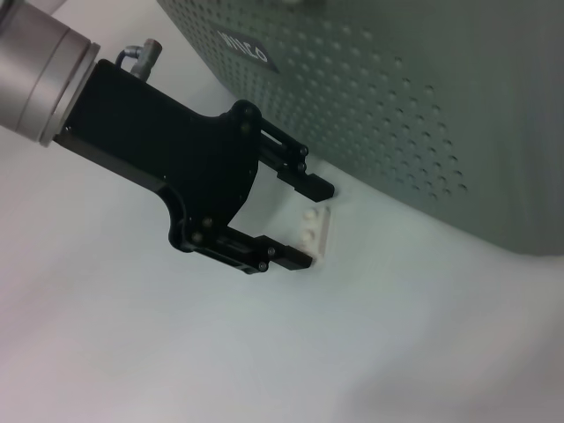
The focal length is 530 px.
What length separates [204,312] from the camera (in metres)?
0.339

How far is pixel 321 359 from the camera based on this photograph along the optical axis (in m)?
0.286

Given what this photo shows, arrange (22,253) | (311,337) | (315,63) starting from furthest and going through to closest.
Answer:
(22,253)
(311,337)
(315,63)

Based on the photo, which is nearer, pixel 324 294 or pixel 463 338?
pixel 463 338

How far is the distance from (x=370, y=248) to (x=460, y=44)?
168 mm

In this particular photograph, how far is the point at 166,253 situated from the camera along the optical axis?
0.383 metres

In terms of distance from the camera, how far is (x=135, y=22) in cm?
59.7

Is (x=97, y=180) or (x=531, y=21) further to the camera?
(x=97, y=180)

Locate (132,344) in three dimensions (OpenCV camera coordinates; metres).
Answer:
(-0.102, 0.085, 0.353)

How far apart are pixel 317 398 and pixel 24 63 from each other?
20.3 cm

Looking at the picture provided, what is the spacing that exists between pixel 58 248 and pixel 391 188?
291 mm

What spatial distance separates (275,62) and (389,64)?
0.087 metres

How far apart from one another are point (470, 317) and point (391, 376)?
4.8 centimetres

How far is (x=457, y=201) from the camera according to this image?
249 millimetres

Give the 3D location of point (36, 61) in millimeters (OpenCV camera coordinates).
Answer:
(-94, -57, 201)

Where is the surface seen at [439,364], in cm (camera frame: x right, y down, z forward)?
(7.3, 7.2, 25.8)

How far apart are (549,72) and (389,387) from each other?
0.560ft

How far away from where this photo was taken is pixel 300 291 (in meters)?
0.315

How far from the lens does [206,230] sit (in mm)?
245

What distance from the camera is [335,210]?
33.4cm

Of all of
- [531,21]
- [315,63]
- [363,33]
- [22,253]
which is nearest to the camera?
[531,21]

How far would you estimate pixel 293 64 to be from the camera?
0.249 metres
